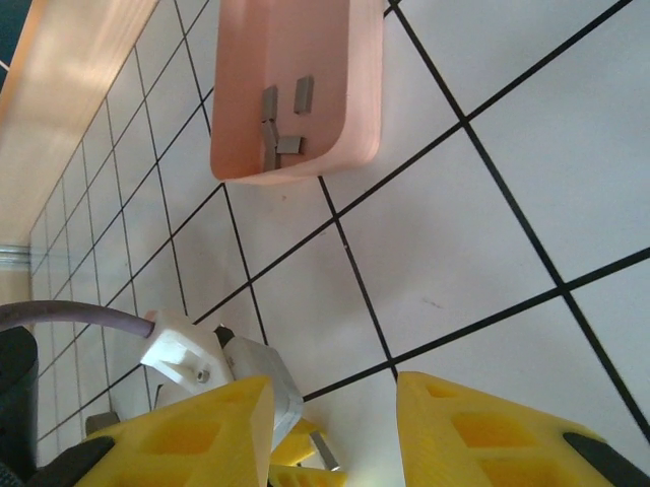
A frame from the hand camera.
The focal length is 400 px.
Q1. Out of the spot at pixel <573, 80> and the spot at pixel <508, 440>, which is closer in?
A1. The spot at pixel <508, 440>

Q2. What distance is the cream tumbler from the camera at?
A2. I don't see a cream tumbler.

